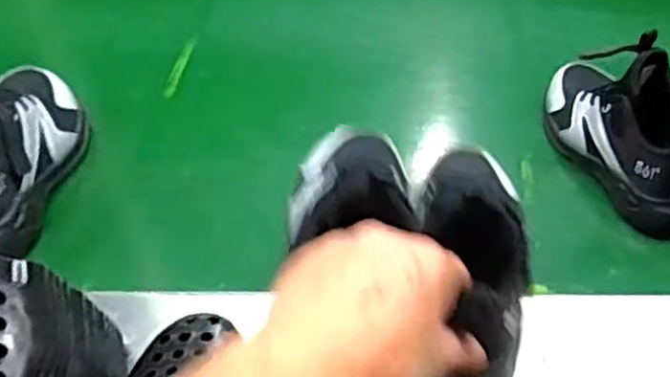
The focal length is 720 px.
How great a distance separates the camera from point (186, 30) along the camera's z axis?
0.815 metres

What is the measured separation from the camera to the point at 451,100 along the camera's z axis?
0.713 metres

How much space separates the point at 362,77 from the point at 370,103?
1.54 inches

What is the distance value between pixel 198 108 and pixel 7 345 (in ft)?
1.197

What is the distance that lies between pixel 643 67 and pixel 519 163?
0.467 feet

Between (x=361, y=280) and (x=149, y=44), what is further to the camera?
(x=149, y=44)

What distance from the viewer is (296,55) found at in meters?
0.771

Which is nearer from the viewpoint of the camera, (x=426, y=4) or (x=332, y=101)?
(x=332, y=101)

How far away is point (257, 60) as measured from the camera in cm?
77.0

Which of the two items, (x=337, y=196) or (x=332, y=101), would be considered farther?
(x=332, y=101)

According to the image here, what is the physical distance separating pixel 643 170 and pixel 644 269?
0.083 m

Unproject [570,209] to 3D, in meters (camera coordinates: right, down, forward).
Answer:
(0.211, 0.017, 0.617)

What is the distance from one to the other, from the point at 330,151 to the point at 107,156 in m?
0.276

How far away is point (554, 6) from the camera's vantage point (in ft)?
2.662

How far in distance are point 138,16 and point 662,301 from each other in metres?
0.614

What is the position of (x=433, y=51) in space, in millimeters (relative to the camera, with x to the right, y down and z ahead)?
(106, -144, 766)

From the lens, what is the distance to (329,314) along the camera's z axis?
293mm

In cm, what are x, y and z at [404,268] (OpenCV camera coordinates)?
(3.1, 3.6, 31.8)

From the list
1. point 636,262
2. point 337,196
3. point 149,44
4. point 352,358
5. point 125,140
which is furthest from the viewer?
point 149,44

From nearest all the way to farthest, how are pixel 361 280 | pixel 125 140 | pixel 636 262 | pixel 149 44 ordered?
pixel 361 280 → pixel 636 262 → pixel 125 140 → pixel 149 44

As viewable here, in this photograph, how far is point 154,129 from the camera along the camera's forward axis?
0.718m

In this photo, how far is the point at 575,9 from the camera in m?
0.804

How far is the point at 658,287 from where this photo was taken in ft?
1.780
